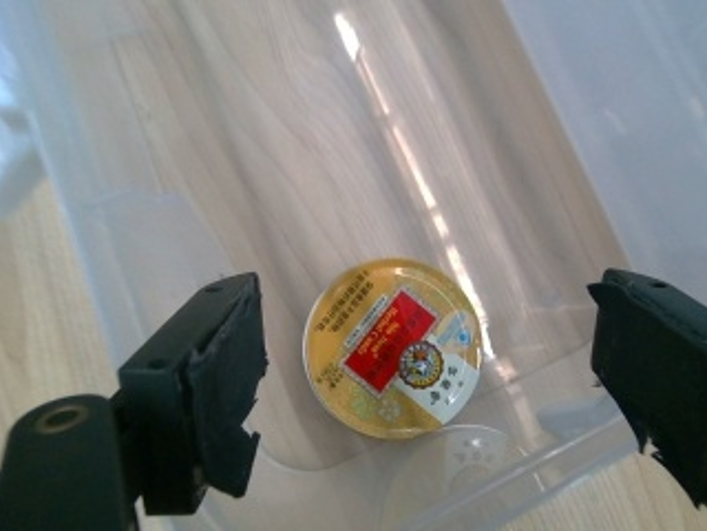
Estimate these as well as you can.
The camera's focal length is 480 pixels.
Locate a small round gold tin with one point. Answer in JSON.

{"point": [392, 350]}

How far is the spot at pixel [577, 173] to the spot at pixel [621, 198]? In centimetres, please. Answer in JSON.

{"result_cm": 2.7}

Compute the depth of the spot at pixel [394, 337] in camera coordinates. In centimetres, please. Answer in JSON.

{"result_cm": 18.5}

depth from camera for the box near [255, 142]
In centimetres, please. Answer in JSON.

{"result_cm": 22.1}

